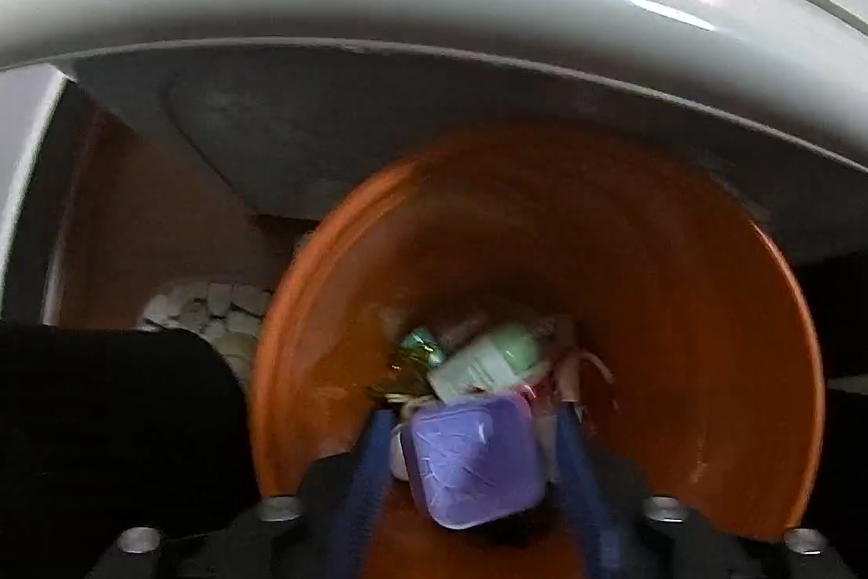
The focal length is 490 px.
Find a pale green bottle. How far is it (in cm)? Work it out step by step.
Position in the image: (491, 359)
Edge pixels: (428, 378), (543, 349)
Apparent size = sqrt((543 - 428)^2 + (378 - 349)^2) = 119 px
Actual size: about 9.1 cm
Distance from the camera = focal length * actual size / apparent size = 490 * 9.1 / 119 = 37.5 cm
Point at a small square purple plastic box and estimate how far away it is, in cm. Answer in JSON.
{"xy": [476, 461], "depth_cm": 11.6}
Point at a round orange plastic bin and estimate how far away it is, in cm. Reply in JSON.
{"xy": [731, 343], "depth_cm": 23.7}
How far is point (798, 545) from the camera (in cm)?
6.3
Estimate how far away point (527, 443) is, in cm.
11.7
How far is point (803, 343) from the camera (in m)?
0.186
